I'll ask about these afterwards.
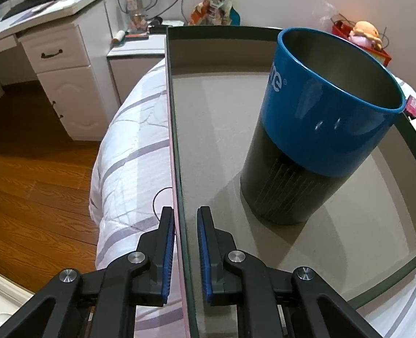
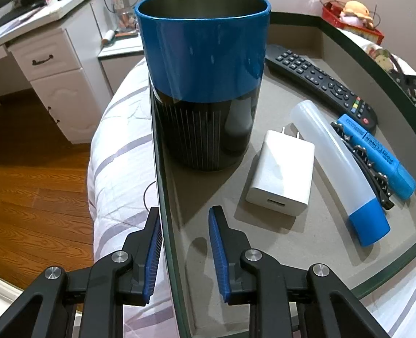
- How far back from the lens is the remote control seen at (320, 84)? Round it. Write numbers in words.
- twenty centimetres
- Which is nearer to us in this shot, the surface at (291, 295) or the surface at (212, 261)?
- the surface at (291, 295)
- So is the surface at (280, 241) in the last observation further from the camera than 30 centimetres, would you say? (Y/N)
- N
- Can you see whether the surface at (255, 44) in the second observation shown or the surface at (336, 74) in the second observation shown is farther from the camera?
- the surface at (336, 74) in the second observation shown
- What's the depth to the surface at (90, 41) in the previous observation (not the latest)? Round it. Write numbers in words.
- sixty-five centimetres
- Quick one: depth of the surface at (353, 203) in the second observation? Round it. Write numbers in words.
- thirteen centimetres
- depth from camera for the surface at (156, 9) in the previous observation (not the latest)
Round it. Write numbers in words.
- ninety-three centimetres
